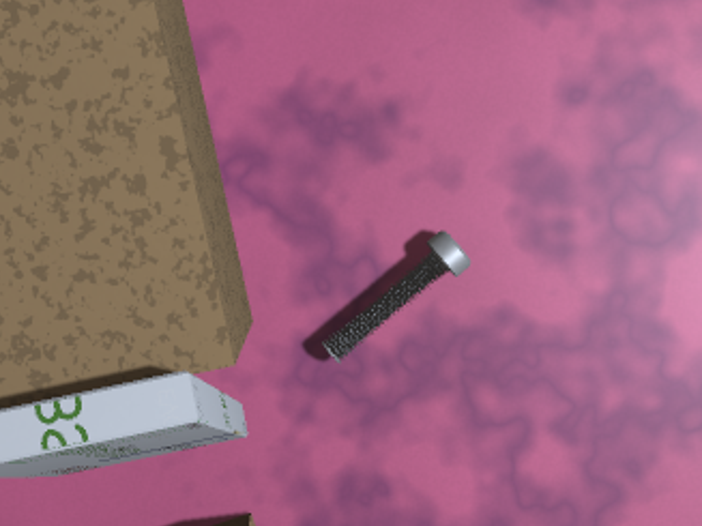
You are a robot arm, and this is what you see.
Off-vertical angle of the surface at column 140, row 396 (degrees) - 76°
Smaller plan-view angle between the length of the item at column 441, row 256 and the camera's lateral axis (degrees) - 40°
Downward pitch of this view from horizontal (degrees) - 86°
